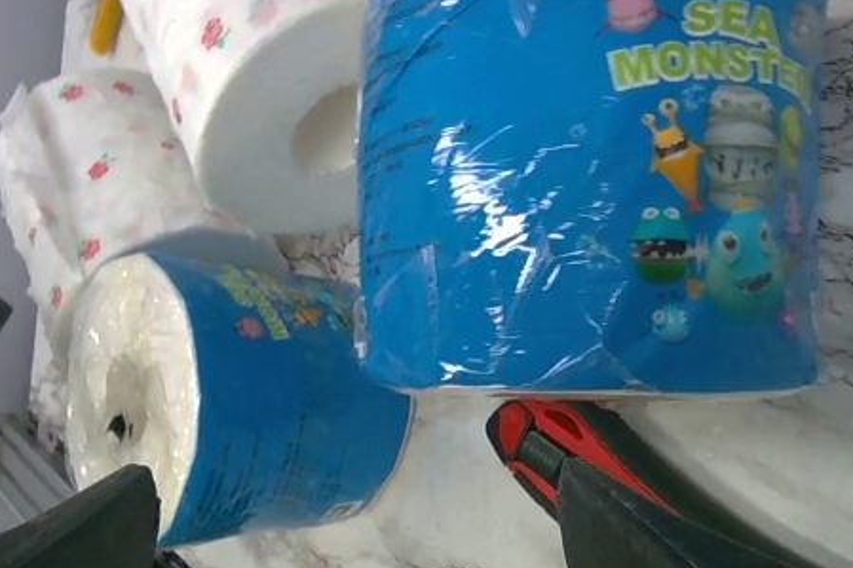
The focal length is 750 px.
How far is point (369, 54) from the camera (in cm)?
17.9
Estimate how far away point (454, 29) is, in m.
0.154
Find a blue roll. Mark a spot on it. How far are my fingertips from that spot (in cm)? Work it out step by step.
Where the fingertips would meet: at (354, 481), depth ≈ 14.9 cm
Blue roll: at (589, 113), depth ≈ 14.2 cm
Ahead = object depth - fingertip depth = 14.2 - 14.9 = -0.7 cm
Right of the fingertips ≈ 4.5 cm
Down from the fingertips ≈ -7.1 cm
Total distance = √(ahead² + right² + down²) = √((-0.7)² + 4.5² + (-7.1)²) = 8.4 cm
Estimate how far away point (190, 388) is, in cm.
24.2
